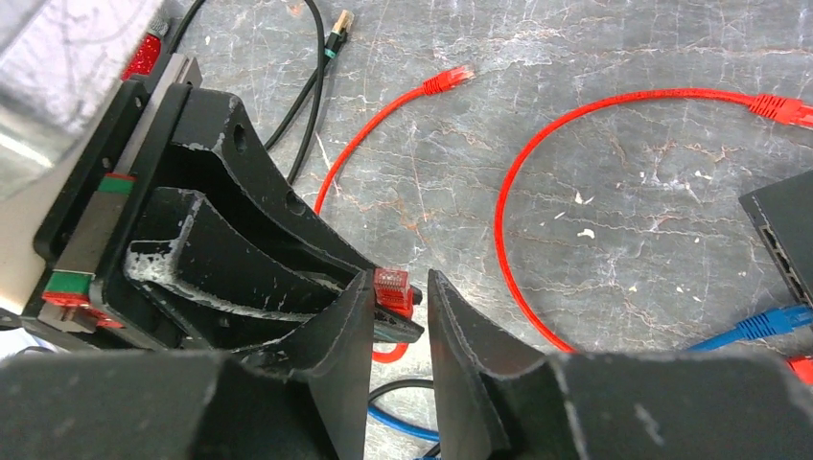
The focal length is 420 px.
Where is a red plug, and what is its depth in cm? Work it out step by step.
Pixel: (452, 77)
Edges: (423, 88), (472, 72)
Span in the image = √((472 − 423)² + (88 − 72)²) = 52 px
Physical span ≈ 4.2 cm
Depth = focal length × physical span / span in the image = 420 × 4.2 / 52 = 33.9 cm
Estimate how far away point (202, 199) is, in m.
0.095
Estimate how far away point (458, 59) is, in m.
0.337
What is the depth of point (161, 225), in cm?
8.8
